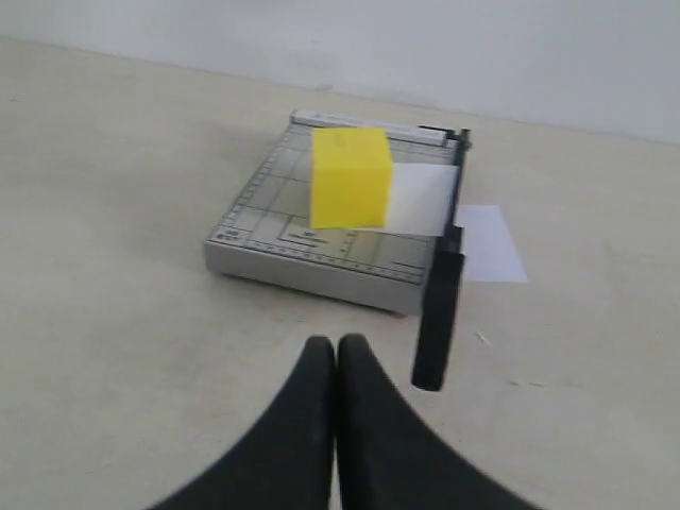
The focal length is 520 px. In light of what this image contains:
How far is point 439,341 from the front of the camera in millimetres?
304

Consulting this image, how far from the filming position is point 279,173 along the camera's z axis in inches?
19.37

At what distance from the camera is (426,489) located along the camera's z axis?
0.206 feet

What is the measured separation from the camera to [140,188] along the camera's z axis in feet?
1.74

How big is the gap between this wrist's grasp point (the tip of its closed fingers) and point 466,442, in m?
0.25

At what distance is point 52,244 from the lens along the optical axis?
0.46 m

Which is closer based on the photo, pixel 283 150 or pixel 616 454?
pixel 616 454

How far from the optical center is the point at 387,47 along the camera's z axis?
0.66 metres

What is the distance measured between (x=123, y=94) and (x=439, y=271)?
534 millimetres

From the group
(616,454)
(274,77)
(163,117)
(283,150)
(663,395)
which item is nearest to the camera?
(616,454)

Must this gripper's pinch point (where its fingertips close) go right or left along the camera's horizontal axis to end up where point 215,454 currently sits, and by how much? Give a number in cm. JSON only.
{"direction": "left", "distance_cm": 7.4}

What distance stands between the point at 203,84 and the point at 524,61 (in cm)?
41.8

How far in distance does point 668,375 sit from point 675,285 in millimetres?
104

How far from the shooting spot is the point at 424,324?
1.028ft

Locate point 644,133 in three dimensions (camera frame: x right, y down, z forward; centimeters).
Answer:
(36.6, -11.8, 63.2)

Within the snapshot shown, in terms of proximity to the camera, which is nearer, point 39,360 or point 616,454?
point 616,454

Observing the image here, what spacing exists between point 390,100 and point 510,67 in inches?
6.10

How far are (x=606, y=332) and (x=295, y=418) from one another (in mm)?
389

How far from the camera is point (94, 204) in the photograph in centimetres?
50.8

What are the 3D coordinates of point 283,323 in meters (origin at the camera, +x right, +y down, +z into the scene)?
(-0.042, 0.070, 0.400)

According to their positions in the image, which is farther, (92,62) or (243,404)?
(92,62)

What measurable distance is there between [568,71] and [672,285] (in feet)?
0.93

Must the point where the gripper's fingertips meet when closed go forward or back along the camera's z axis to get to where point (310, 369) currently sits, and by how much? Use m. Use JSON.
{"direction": "back", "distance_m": 0.022}

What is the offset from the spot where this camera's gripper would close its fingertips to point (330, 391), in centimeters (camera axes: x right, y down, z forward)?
(-0.1, -0.4, -2.7)

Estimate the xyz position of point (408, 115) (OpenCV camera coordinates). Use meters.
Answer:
(0.090, -0.150, 0.676)

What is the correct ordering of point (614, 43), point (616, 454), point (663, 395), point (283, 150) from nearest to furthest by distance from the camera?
point (616, 454) < point (663, 395) < point (283, 150) < point (614, 43)

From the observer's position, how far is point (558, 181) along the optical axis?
0.57 metres
